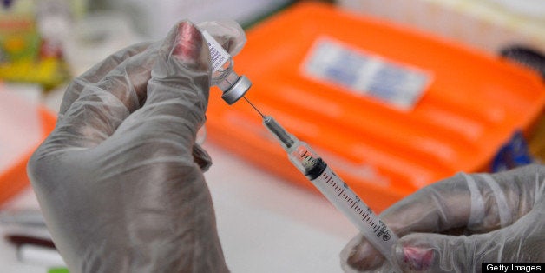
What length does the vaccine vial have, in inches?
1.4 inches
